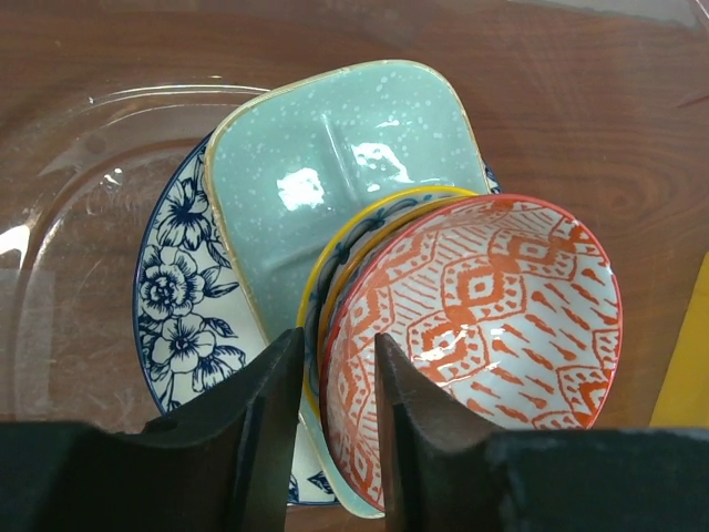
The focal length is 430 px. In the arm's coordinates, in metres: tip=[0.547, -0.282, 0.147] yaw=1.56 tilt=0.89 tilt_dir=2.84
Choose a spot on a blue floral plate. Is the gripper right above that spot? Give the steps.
Blue floral plate: pixel (195, 329)
Spot straight below the gripper: (337, 340)
Error right in the image: about -0.046 m
Error up in the image: about -0.004 m
Image right, in the arm's axes = (cos(yaw), sin(yaw)) = (cos(1.56), sin(1.56)) = (0.011, 1.000)
Image up, in the arm's axes = (-sin(yaw), cos(yaw)) = (-1.000, 0.011)
Move = error right * image right + error up * image up = -0.046 * (0.011, 1.000) + (-0.004) * (-1.000, 0.011) = (0.003, -0.046) m
Goal = tip + move = (0.547, -0.282) + (0.003, -0.046) = (0.550, -0.328) m
Distance to move = sqrt(0.003^2 + (-0.046)^2) = 0.046 m
Lined up (within 0.02 m)? 0.046 >= 0.02, so no
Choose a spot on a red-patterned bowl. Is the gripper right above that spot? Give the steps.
Red-patterned bowl: pixel (495, 293)
Spot straight below the gripper: (337, 340)
Error right in the image: about 0.073 m
Error up in the image: about 0.016 m
Image right, in the arm's axes = (cos(yaw), sin(yaw)) = (cos(1.56), sin(1.56)) = (0.011, 1.000)
Image up, in the arm's axes = (-sin(yaw), cos(yaw)) = (-1.000, 0.011)
Move = error right * image right + error up * image up = 0.073 * (0.011, 1.000) + 0.016 * (-1.000, 0.011) = (-0.015, 0.073) m
Goal = tip + move = (0.547, -0.282) + (-0.015, 0.073) = (0.532, -0.209) m
Distance to move = sqrt((-0.015)^2 + 0.073^2) = 0.075 m
Lined up (within 0.02 m)? 0.075 >= 0.02, so no
